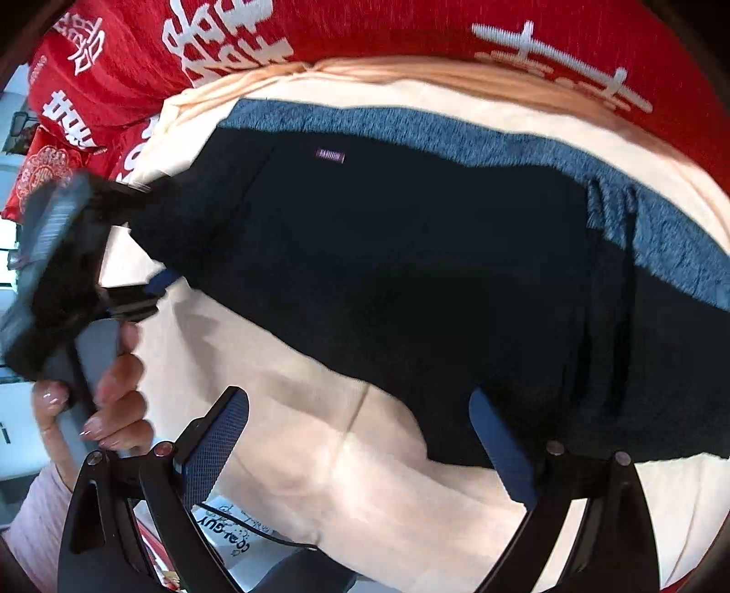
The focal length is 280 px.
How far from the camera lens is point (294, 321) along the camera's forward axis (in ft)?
0.596

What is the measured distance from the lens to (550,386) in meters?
0.121

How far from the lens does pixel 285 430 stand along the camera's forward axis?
179 mm

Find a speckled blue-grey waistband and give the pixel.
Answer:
(456, 137)

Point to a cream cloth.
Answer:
(342, 456)

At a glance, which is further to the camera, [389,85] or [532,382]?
[389,85]

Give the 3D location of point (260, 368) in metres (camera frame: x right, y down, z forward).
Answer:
(-0.070, 0.043, 0.186)

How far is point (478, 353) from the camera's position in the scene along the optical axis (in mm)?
140

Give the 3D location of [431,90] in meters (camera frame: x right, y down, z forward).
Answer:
(0.057, -0.176, 0.171)

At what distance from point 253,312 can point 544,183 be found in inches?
8.60

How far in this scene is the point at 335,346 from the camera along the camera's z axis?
17.2 centimetres

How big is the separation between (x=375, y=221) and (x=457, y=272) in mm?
61

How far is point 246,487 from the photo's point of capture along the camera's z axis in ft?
0.584

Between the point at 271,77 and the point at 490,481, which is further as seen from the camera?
the point at 271,77

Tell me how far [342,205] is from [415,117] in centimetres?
9.0

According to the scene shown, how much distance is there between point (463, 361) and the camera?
142mm

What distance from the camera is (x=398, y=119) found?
177 millimetres

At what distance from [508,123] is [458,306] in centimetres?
14.3
